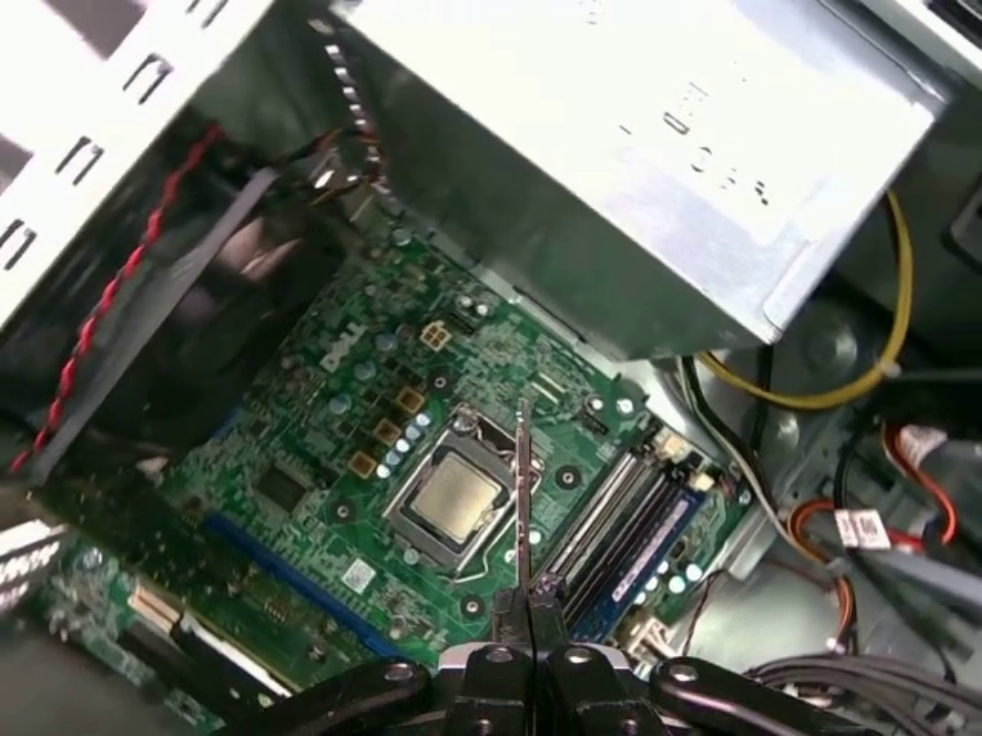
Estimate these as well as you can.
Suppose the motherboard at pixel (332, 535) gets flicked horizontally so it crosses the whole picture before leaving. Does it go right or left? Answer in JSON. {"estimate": "right"}
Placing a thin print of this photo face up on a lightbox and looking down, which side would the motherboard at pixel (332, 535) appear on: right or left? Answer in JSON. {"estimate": "left"}
